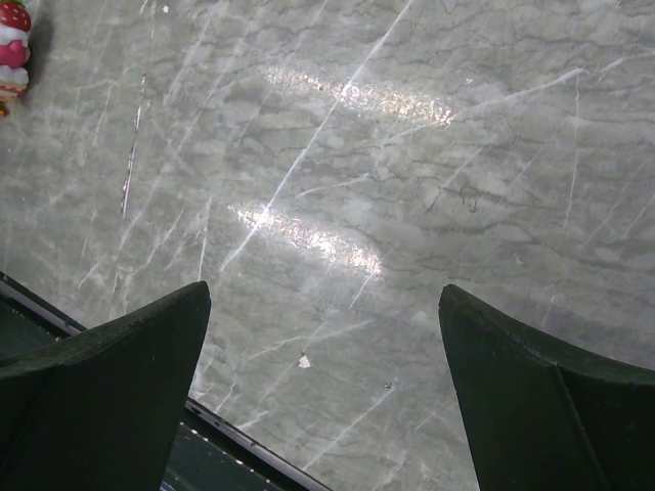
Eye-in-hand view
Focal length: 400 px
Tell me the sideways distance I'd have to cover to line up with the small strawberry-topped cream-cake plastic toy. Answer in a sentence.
Taken left-right from the claw, the small strawberry-topped cream-cake plastic toy is located 25 cm to the left.
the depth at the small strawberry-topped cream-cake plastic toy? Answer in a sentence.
The z-distance from the camera to the small strawberry-topped cream-cake plastic toy is 31 cm.
